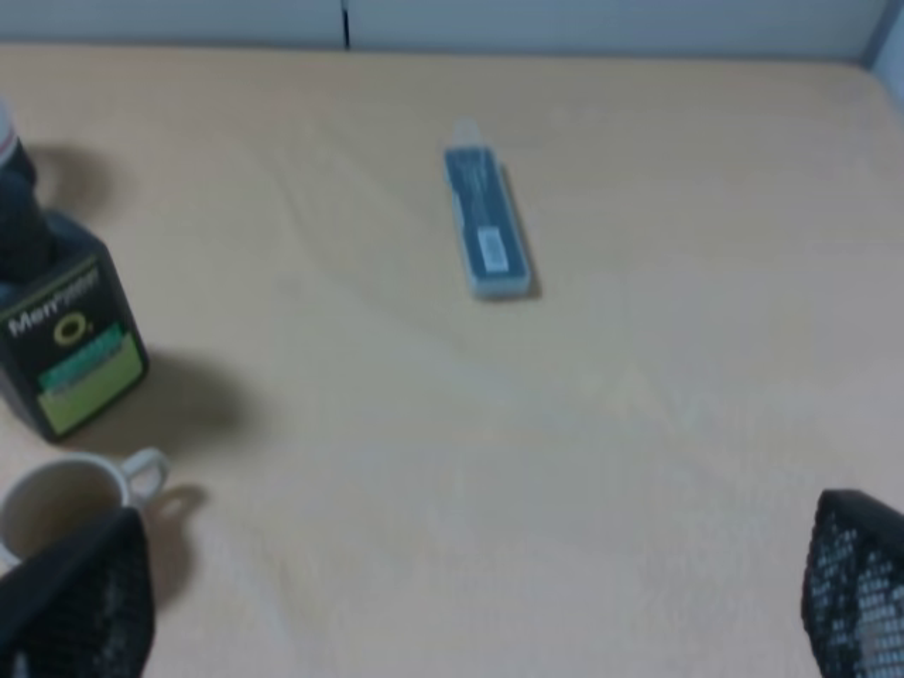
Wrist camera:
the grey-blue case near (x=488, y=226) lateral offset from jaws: Right by 2.9 cm.
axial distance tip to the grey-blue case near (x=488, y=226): 40.0 cm.
